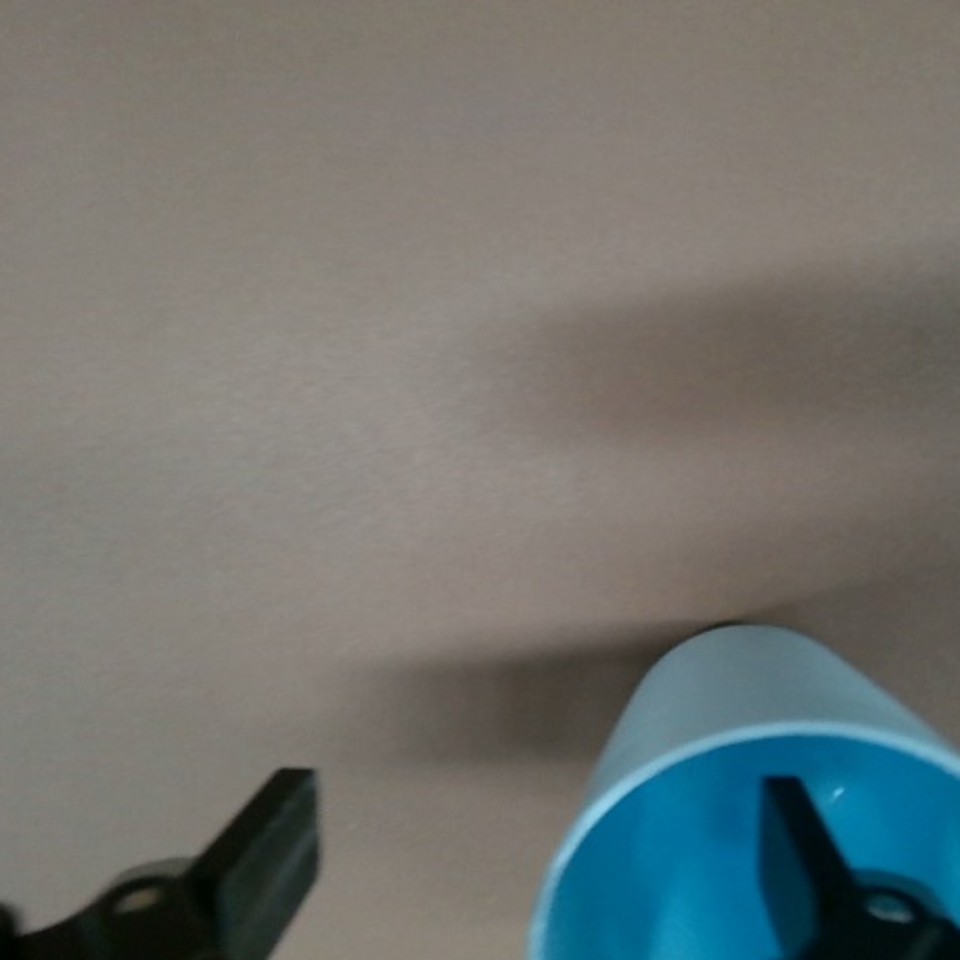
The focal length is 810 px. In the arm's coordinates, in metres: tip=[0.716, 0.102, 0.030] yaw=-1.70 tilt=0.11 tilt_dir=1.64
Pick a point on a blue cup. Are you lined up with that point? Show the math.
Blue cup: at (651, 915)
Where the gripper would land: (562, 751)
Error right in the image ≈ 0.023 m
Error up in the image ≈ -0.019 m
Image right, in the arm's axes = (cos(yaw), sin(yaw)) = (cos(-1.70), sin(-1.70)) = (-0.129, -0.992)
Image up, in the arm's axes = (-sin(yaw), cos(yaw)) = (0.992, -0.129)
Move = error right × image right + error up × image up = 0.023 × (-0.129, -0.992) + (-0.019) × (0.992, -0.129) = (-0.022, -0.020) m
Target = tip + move = (0.716, 0.102) + (-0.022, -0.020) = (0.694, 0.082) m
Length of the move = √((-0.022)² + (-0.020)²) = 0.030 m
Lined up (within 0.02 m)? 0.030 ≥ 0.02, so no
